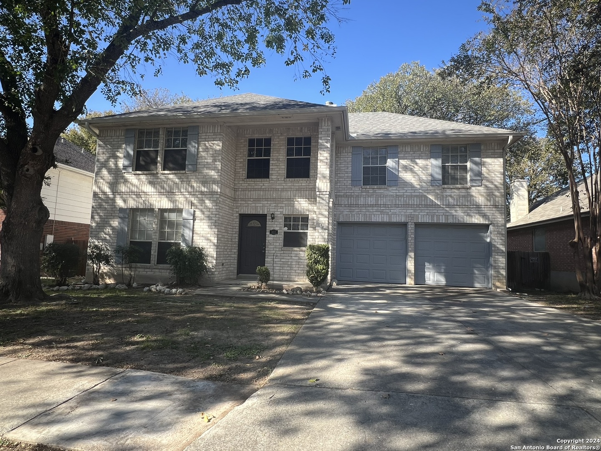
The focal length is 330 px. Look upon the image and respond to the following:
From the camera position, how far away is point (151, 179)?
1124 centimetres

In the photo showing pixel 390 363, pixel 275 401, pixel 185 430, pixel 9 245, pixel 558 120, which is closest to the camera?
pixel 185 430

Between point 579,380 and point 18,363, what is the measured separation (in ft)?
21.2

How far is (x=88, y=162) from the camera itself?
1761cm

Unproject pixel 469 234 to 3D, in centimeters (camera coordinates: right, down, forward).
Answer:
(613, 32, 1184)

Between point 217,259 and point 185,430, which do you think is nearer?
point 185,430

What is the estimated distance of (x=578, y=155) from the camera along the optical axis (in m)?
10.6

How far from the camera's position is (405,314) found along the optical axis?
6824 millimetres

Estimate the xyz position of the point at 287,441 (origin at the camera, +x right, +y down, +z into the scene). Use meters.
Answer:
(-0.10, 1.62, 2.46)

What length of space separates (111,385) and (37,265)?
227 inches

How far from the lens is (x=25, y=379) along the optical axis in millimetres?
3439

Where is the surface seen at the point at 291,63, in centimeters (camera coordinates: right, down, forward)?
(-29, -495, 999)

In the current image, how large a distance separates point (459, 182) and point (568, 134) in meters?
3.48

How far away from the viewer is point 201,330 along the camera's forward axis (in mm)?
5332

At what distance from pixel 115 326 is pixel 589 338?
25.8ft

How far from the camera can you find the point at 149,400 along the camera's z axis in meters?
3.08

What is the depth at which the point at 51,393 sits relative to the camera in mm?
3154

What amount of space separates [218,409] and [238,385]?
0.52 metres

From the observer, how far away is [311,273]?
9.26 m

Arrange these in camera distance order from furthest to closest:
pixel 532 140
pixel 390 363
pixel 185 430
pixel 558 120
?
pixel 532 140
pixel 558 120
pixel 390 363
pixel 185 430

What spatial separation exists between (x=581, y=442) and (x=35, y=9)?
396 inches

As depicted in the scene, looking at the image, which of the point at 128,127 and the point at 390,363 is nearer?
the point at 390,363

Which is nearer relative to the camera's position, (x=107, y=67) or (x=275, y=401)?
(x=275, y=401)
